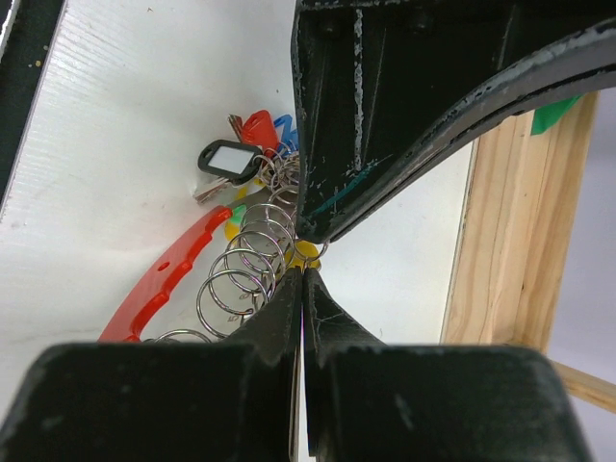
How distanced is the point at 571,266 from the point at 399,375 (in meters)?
0.72

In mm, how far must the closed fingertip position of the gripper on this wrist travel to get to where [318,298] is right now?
42

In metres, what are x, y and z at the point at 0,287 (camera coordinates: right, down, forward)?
(-0.138, 0.025, 0.167)

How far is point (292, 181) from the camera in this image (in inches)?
8.25

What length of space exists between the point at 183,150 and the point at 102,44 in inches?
2.41

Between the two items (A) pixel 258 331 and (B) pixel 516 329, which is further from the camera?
(B) pixel 516 329

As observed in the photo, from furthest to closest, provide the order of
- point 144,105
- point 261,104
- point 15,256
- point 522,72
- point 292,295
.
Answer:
point 261,104 > point 144,105 > point 15,256 > point 292,295 > point 522,72

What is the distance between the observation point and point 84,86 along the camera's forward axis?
0.17 m

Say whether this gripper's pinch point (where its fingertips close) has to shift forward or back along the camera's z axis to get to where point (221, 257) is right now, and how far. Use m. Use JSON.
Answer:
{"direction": "forward", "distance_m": 0.074}

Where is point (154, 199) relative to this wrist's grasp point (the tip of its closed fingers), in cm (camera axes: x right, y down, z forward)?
(-8.2, -3.5, 5.5)

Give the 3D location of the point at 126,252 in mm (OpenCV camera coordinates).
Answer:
(-97, 11, 199)

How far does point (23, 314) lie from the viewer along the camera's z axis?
6.87 inches

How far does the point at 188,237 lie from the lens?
21.2cm

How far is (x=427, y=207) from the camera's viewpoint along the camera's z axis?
380 millimetres

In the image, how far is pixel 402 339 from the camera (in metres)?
0.39

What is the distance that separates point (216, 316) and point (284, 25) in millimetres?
190

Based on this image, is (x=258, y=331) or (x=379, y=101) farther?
(x=379, y=101)

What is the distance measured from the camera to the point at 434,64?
0.326 ft

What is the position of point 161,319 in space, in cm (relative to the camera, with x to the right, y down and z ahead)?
(-8.5, 5.1, 21.8)

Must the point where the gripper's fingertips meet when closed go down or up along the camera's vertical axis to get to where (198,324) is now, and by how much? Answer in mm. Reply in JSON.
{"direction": "down", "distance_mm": 41}

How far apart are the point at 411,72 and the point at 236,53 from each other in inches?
5.87

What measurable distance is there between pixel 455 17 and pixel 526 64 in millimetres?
22

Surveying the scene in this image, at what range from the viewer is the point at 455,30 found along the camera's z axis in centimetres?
9.5

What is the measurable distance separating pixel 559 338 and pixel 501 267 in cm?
31.6

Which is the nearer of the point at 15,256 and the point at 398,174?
the point at 398,174

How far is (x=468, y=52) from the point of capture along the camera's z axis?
94 mm

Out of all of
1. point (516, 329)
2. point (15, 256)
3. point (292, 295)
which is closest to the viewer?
point (292, 295)
